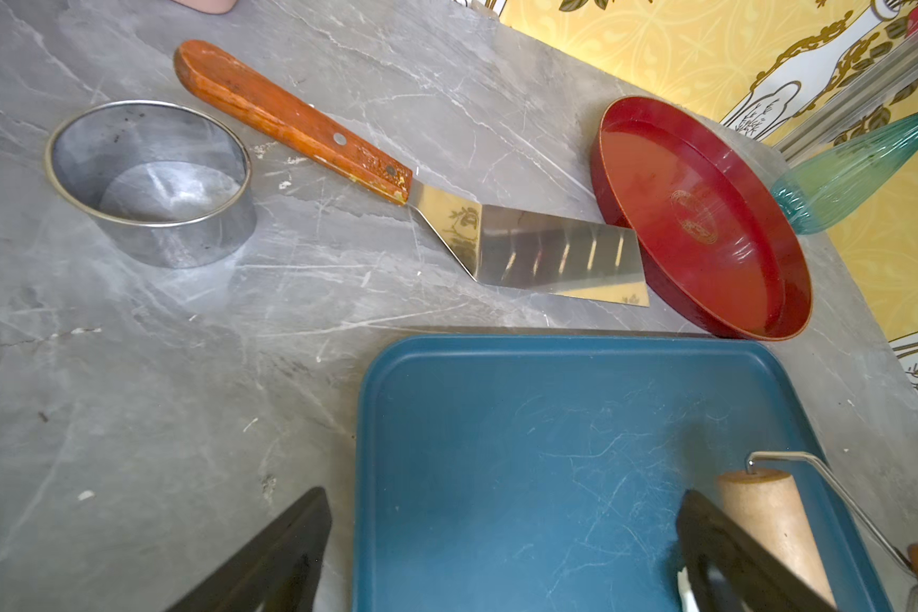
Give me the width of the wooden handle located at 217,78, please. Answer in inches.
about 0.9 in
Estimate the true distance between the wooden handle located at 217,78 and the blue tray located at 535,448. Answer in inches.
about 9.5 in
